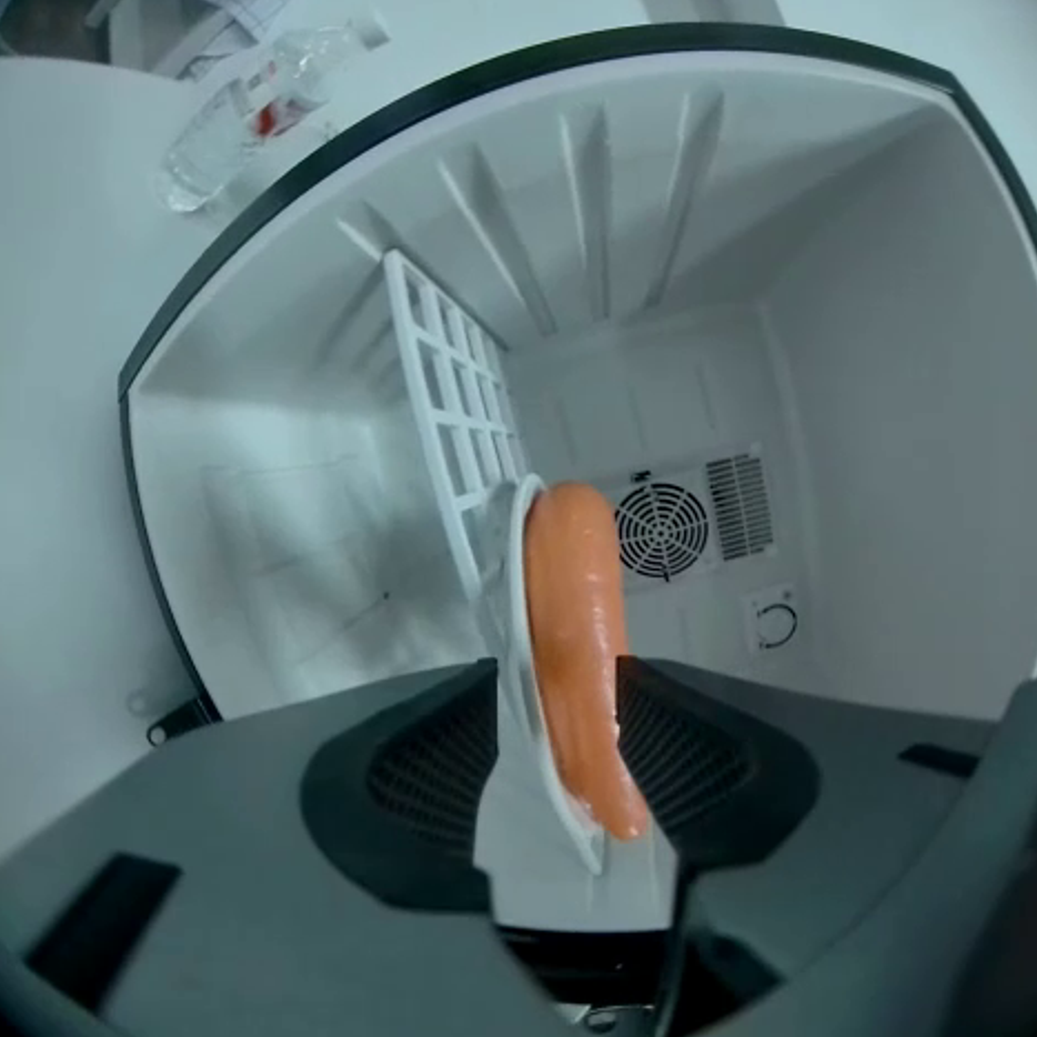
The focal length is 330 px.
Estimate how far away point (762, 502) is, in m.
0.261
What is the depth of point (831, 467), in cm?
20.8
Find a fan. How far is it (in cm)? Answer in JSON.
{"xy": [662, 527], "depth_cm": 27.2}
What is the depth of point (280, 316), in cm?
11.6
